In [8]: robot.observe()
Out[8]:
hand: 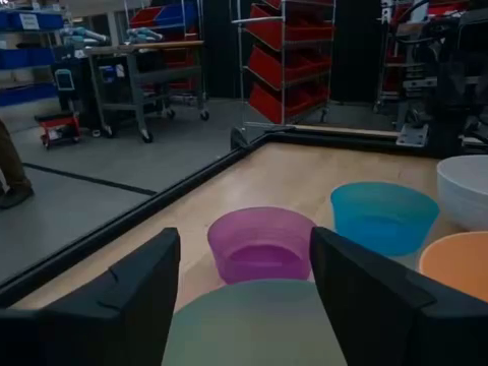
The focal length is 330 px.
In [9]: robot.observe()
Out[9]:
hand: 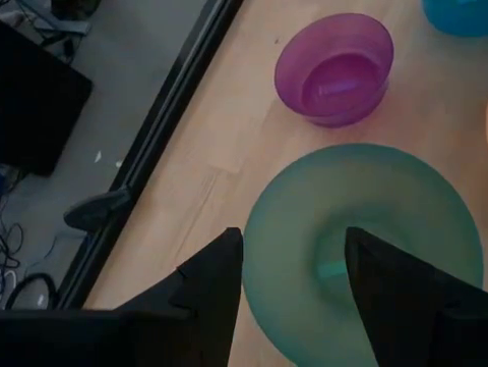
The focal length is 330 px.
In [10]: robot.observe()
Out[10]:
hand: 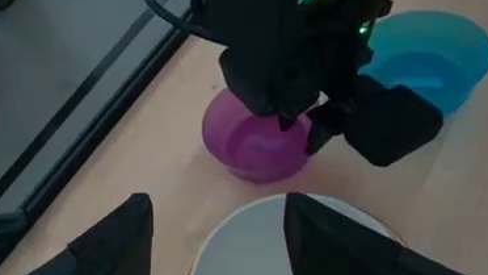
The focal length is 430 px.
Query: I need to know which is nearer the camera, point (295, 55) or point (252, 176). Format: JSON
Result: {"answer": "point (295, 55)"}
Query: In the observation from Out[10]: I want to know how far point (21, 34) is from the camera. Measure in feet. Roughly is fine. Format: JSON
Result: {"answer_ft": 7}
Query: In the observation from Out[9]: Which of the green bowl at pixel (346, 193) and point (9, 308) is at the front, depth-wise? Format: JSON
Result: {"answer": "green bowl at pixel (346, 193)"}
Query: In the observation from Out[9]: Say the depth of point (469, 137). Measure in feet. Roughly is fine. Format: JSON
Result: {"answer_ft": 1}
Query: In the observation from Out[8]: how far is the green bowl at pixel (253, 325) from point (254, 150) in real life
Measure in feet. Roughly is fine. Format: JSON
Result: {"answer_ft": 2}
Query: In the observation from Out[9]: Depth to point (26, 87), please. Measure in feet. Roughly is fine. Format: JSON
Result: {"answer_ft": 6}
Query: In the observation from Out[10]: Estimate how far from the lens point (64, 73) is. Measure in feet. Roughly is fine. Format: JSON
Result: {"answer_ft": 6}
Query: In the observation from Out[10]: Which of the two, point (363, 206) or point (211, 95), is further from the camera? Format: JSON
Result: {"answer": "point (211, 95)"}
